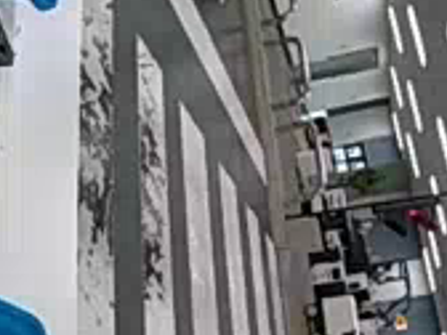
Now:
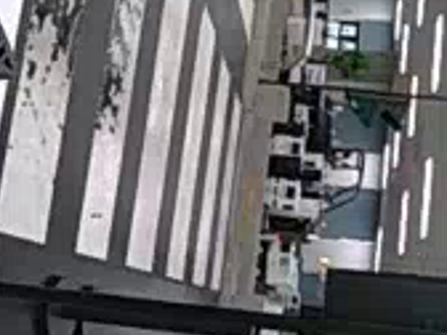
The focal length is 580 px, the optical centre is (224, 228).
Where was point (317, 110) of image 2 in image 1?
[347, 231]
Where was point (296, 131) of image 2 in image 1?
[332, 257]
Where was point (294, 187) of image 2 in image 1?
[345, 312]
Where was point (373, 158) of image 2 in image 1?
[415, 264]
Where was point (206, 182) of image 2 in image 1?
[259, 327]
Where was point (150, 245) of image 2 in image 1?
out of view
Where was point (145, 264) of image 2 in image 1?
out of view
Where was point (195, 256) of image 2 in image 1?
out of view
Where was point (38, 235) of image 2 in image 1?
out of view
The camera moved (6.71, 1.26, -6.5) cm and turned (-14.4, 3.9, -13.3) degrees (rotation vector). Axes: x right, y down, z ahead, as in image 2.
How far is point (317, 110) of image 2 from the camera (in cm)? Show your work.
Match in image 1: (347, 231)
Lens distortion: small
Without the rotation = (347, 231) rotated by (14.4, -3.9, 13.3) degrees = (322, 109)
Shift in x = 322 - 317 = 5 px, too small to triangulate
Depth by eye ≈ 1006.3 cm
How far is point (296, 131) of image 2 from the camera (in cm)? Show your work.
Match in image 1: (332, 257)
Lens distortion: small
Without the rotation = (332, 257) rotated by (14.4, -3.9, 13.3) degrees = (300, 131)
Shift in x = 300 - 296 = 4 px, too small to triangulate
Depth by eye ≈ 962.0 cm
